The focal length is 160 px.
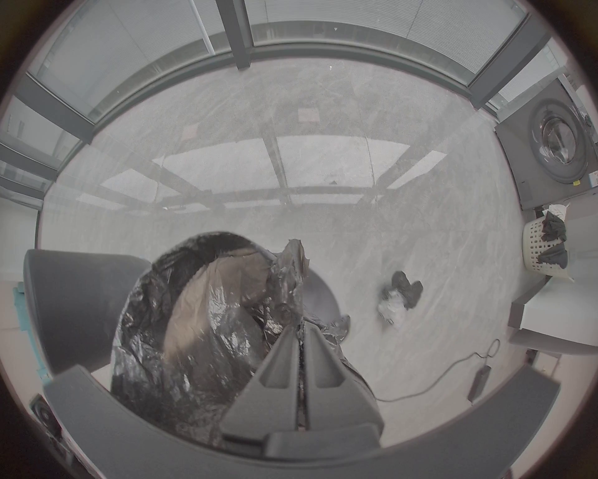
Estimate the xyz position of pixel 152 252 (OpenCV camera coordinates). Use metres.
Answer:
(-0.540, 0.047, 0.471)

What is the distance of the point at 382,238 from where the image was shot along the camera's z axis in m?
0.46

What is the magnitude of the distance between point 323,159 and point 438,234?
0.48m

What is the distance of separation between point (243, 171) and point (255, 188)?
0.256ft

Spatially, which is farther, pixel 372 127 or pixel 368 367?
pixel 372 127

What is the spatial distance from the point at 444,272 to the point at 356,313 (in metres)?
0.36

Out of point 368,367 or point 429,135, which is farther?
point 429,135

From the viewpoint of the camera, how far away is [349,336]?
1.429ft

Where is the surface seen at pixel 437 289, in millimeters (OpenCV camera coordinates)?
(480, 173, 441)

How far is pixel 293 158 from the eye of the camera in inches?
19.22

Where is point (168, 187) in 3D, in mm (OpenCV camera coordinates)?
(-489, -195, 491)

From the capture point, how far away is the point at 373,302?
444mm

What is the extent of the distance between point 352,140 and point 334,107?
0.17 m

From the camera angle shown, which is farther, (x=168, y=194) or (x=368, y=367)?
(x=168, y=194)

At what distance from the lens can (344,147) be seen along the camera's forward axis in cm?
49.0

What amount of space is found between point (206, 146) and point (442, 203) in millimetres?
895

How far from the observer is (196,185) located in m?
0.49

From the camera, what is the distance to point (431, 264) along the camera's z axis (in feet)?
1.47

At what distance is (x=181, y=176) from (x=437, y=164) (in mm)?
984

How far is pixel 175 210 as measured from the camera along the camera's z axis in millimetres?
483

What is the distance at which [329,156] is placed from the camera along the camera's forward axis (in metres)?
0.49
